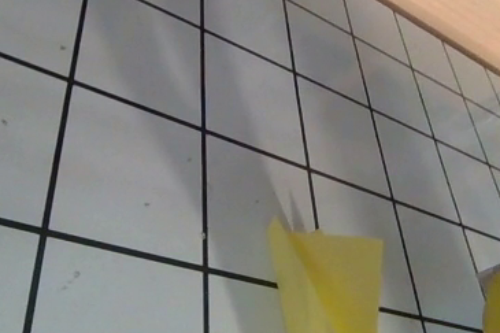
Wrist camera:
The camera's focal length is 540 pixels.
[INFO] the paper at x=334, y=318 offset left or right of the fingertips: 3 inches to the right.
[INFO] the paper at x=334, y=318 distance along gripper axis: 6 inches.
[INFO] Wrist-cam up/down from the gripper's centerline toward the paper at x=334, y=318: Down.
